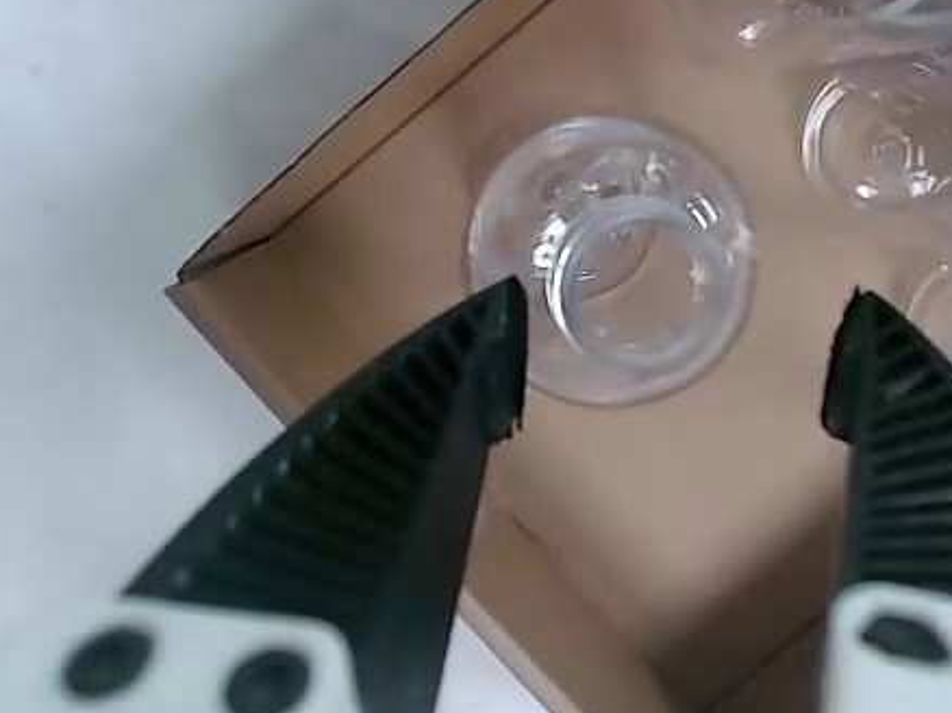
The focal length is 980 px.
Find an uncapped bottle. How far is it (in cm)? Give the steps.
Pixel: (616, 264)
Edge pixels: (542, 130), (692, 380)
Span in the image = √((692 - 542)² + (380 - 130)²) = 292 px
Actual span ≈ 6.8 cm
Distance from the camera = focal length × actual span / span in the image = 980 × 6.8 / 292 = 22.8 cm
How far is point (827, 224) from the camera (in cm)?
22.8
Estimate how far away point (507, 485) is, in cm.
22.6
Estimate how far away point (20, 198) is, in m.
0.21
